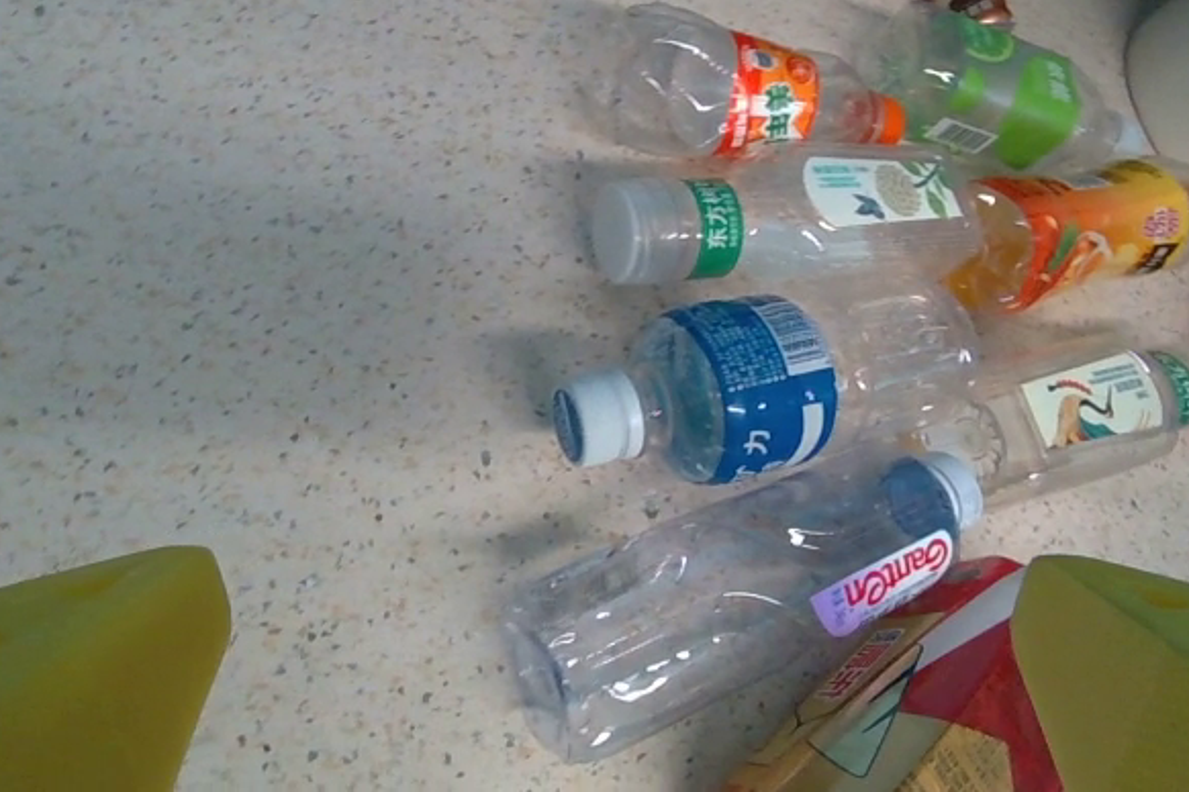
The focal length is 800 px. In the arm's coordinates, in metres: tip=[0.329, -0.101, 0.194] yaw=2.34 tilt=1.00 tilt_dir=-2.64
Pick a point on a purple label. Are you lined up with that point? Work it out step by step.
Purple label: at (885, 584)
Going straight down, the gripper lands at: (401, 660)
Gap right in the image ≈ 0.145 m
Gap up in the image ≈ 0.023 m
Image right, in the arm's axes = (cos(yaw), sin(yaw)) = (cos(2.34), sin(2.34)) = (-0.696, 0.718)
Image up, in the arm's axes = (-sin(yaw), cos(yaw)) = (-0.718, -0.696)
Move = gap right × image right + gap up × image up = 0.145 × (-0.696, 0.718) + 0.023 × (-0.718, -0.696) = (-0.117, 0.088) m
Goal = tip + move = (0.329, -0.101) + (-0.117, 0.088) = (0.212, -0.013) m
Length of the move = √((-0.117)² + 0.088²) = 0.146 m
Lined up (within 0.02 m)? 0.146 ≥ 0.02, so no
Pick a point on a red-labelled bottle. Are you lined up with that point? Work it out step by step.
Red-labelled bottle: at (781, 584)
Going straight down, the gripper lands at: (401, 660)
Gap right in the image ≈ 0.106 m
Gap up in the image ≈ 0.022 m
Image right, in the arm's axes = (cos(yaw), sin(yaw)) = (cos(2.34), sin(2.34)) = (-0.696, 0.718)
Image up, in the arm's axes = (-sin(yaw), cos(yaw)) = (-0.718, -0.696)
Move = gap right × image right + gap up × image up = 0.106 × (-0.696, 0.718) + 0.022 × (-0.718, -0.696) = (-0.090, 0.061) m
Goal = tip + move = (0.329, -0.101) + (-0.090, 0.061) = (0.239, -0.040) m
Length of the move = √((-0.090)² + 0.061²) = 0.109 m
Lined up (within 0.02 m)? 0.109 ≥ 0.02, so no
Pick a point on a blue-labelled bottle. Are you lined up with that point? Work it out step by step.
Blue-labelled bottle: at (740, 388)
Going straight down, the gripper lands at: (401, 660)
Gap right in the image ≈ 0.089 m
Gap up in the image ≈ 0.079 m
Image right, in the arm's axes = (cos(yaw), sin(yaw)) = (cos(2.34), sin(2.34)) = (-0.696, 0.718)
Image up, in the arm's axes = (-sin(yaw), cos(yaw)) = (-0.718, -0.696)
Move = gap right × image right + gap up × image up = 0.089 × (-0.696, 0.718) + 0.079 × (-0.718, -0.696) = (-0.119, 0.009) m
Goal = tip + move = (0.329, -0.101) + (-0.119, 0.009) = (0.210, -0.092) m
Length of the move = √((-0.119)² + 0.009²) = 0.119 m
Lined up (within 0.02 m)? 0.119 ≥ 0.02, so no
